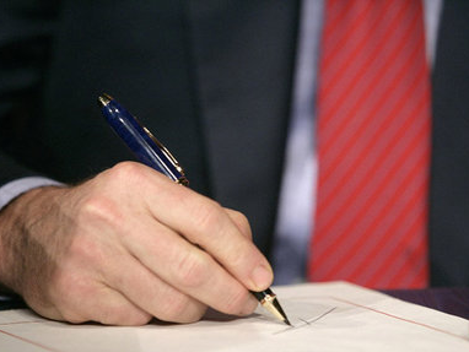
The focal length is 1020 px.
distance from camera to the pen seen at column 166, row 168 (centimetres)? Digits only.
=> 45.6
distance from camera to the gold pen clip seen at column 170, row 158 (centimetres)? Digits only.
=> 45.6
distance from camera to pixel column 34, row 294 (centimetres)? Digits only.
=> 45.0
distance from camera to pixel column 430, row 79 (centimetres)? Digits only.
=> 64.6
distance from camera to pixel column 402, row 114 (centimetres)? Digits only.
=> 63.6
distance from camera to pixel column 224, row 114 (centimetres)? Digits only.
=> 63.8
